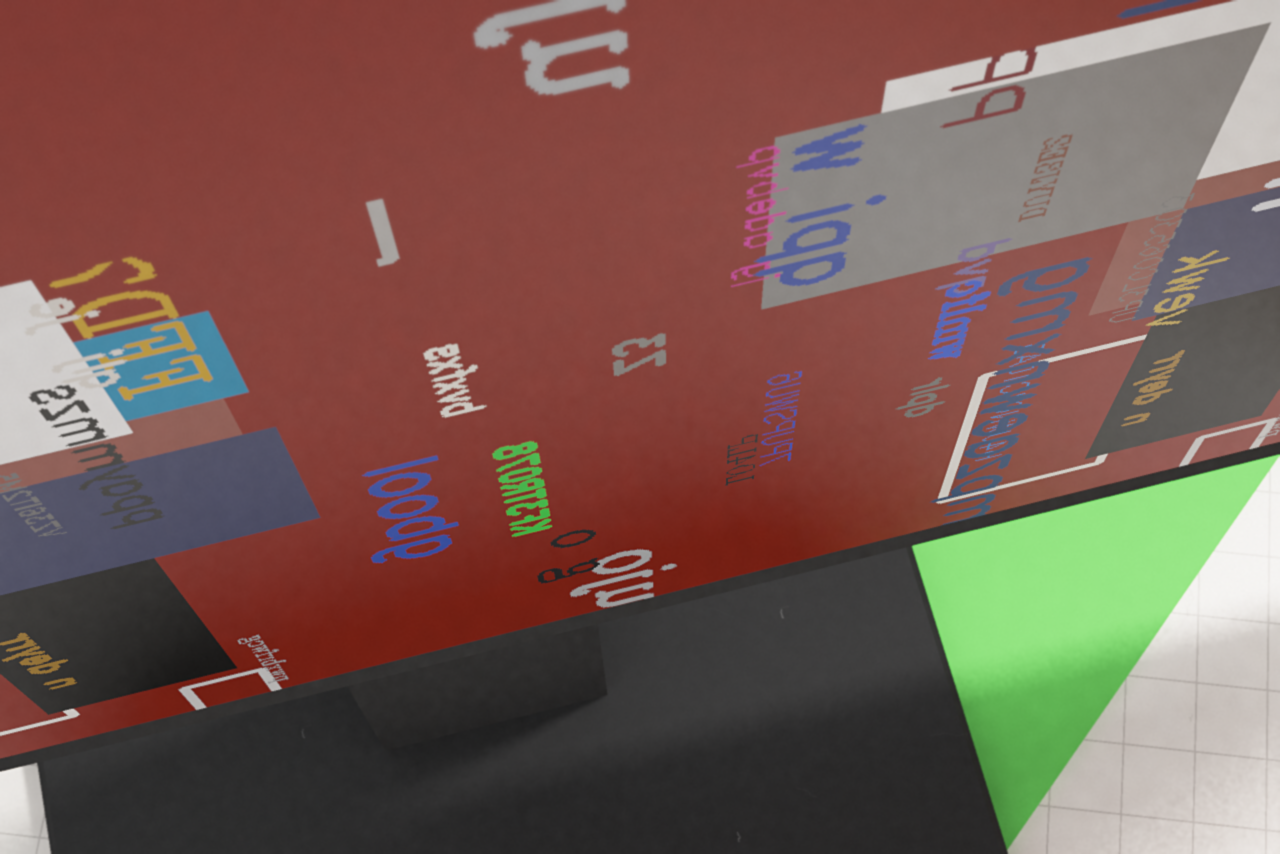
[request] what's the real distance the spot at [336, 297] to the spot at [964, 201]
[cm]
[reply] Approximately 8.4 cm.
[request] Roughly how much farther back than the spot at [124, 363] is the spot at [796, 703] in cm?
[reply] Approximately 25.2 cm.
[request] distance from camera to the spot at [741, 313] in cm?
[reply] Around 30.2 cm.
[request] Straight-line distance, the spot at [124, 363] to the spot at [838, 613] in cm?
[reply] Best guess: 28.8 cm.
